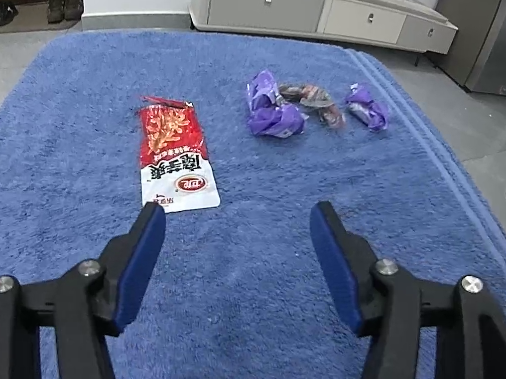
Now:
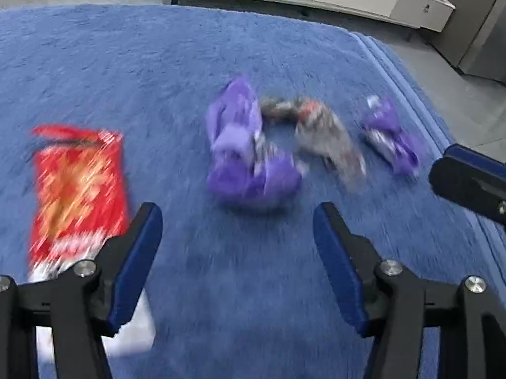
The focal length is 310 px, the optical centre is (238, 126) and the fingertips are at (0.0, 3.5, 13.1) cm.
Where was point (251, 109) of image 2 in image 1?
[273, 89]
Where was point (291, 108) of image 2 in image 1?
[298, 90]
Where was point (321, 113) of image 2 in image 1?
[316, 91]
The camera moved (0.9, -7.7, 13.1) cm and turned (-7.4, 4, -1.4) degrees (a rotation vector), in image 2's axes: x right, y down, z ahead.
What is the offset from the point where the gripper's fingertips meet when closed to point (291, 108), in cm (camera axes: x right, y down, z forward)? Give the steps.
Match in image 1: (298, 90)
Lens distortion: small
Without the rotation = (298, 90) rotated by (7.4, -4, 1.4) degrees = (278, 50)
Disparity in y = 50 − 108 = -58 px
Pixels from centre = 50 − 126 = -76 px
Depth = (focal length × move down − pixels from centre × move ahead) / disparity = (310 × (-7.7) − (-76) × 13.1) / (-58) = (-2387 − (-995.6)) / (-58) = -1391.4 / (-58) = 24.0 cm
Right of the camera = (x − centre x) × depth / focal length = (291 − 238) × 24.0 / 310 = 4.1 cm
Down from the camera = (y − centre y) × depth / focal length = (108 − 126) × 24.0 / 310 = -1.4 cm
Offset = (right, down, depth) − fingertips = (4.1, -1.4, 24.0) − (0.0, 3.5, 13.1) = (4.1, -4.9, 10.9) cm
Between the fingers? no
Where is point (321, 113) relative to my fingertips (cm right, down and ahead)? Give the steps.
Match in image 1: (316, 91)
Lens distortion: small
Without the rotation = (316, 91) rotated by (7.4, -4, 1.4) degrees = (296, 52)
Disparity in y = 52 − 113 = -61 px
Pixels from centre = 52 − 126 = -74 px
Depth = (focal length × move down − pixels from centre × move ahead) / disparity = (310 × (-7.7) − (-74) × 13.1) / (-61) = (-2387 − (-969.4)) / (-61) = -1417.6 / (-61) = 23.2 cm
Right of the camera ≈ 6.4 cm
Down from the camera ≈ -1.0 cm
Offset = (right, down, depth) − fingertips = (6.4, -1.0, 23.2) − (0.0, 3.5, 13.1) = (6.4, -4.5, 10.1) cm
Between the fingers? no
